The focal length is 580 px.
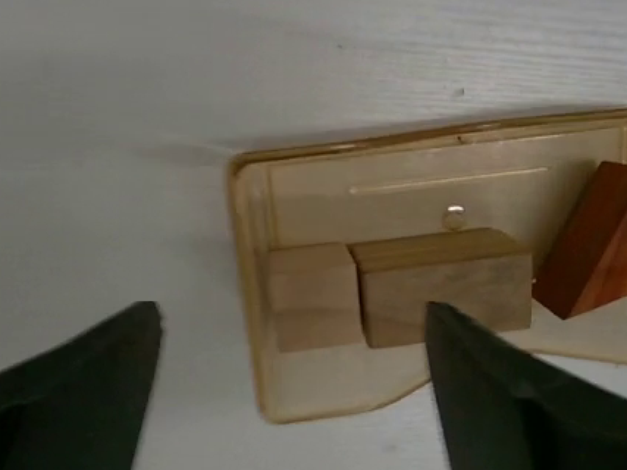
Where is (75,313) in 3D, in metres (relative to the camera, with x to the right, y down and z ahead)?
(-0.092, 0.031, 0.221)

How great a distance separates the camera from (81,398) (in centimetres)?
10.2

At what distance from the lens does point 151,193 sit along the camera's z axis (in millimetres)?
214

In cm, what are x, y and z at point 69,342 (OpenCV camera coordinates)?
(-4.7, 2.1, 11.1)

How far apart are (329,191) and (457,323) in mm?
104

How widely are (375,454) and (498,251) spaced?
10.6cm

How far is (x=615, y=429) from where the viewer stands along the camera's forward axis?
66 mm

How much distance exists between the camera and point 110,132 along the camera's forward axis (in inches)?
8.19

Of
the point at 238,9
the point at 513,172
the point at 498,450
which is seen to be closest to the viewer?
the point at 498,450

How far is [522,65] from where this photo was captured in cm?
21.3

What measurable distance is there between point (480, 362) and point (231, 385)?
0.493ft

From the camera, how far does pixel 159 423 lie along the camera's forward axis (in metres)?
0.234

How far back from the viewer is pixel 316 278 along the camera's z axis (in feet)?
0.635

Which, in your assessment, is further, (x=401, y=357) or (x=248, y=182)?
(x=401, y=357)

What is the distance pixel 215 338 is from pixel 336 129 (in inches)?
3.71

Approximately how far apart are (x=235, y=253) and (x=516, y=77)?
124 mm

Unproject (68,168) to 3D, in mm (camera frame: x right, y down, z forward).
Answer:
(-90, -24, 209)

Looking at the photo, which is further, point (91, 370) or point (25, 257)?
point (25, 257)

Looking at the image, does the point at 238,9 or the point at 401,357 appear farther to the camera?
the point at 401,357

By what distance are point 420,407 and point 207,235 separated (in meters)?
0.115

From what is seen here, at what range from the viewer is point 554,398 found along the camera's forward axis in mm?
82

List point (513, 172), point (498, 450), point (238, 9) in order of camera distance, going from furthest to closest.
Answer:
1. point (513, 172)
2. point (238, 9)
3. point (498, 450)

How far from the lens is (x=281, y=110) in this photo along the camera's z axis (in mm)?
211
